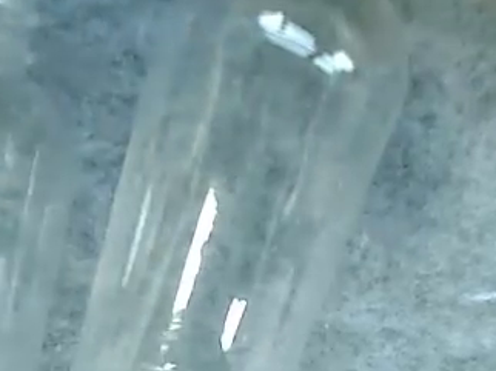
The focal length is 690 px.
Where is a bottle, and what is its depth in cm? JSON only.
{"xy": [251, 179], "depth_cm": 14.5}
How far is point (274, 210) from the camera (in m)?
0.147
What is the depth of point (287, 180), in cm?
14.5
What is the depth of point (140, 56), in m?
0.136
